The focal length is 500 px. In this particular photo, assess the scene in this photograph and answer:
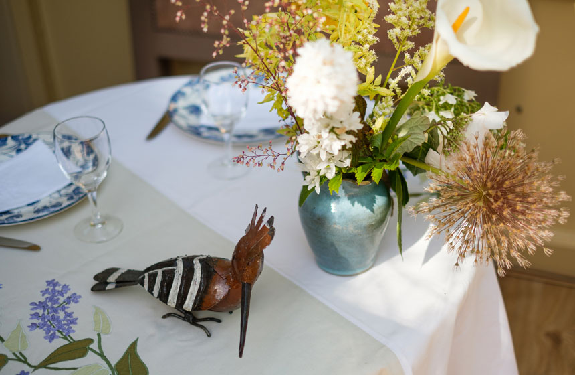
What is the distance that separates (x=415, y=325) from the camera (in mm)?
704

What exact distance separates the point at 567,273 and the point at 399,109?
5.18ft

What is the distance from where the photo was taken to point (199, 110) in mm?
1203

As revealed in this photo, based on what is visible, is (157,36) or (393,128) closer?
(393,128)

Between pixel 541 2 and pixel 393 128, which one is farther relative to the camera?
pixel 541 2

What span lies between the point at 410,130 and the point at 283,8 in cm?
24

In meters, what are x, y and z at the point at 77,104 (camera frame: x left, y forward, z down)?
(0.54, 1.28, -0.21)

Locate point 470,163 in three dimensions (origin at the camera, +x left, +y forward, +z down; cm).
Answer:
(-23, 64, -3)

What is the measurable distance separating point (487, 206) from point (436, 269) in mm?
195

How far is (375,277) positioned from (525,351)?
106 centimetres

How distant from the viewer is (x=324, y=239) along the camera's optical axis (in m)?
0.74

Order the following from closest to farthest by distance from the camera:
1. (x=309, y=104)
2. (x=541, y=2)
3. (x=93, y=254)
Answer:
(x=309, y=104) → (x=93, y=254) → (x=541, y=2)

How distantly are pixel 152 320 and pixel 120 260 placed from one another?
6.2 inches

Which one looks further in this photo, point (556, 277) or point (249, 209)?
point (556, 277)

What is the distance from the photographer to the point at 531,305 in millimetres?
1729

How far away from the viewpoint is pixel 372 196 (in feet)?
2.32

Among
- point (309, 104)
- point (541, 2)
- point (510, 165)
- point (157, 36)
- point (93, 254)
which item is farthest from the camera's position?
point (157, 36)

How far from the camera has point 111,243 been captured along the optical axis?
0.86 metres

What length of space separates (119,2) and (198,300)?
2122 mm

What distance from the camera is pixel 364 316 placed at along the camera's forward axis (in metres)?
0.72

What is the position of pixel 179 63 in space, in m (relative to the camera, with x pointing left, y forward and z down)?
(0.53, 2.46, -0.61)

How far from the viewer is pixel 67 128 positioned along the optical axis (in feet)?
2.62

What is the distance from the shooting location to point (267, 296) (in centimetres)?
75
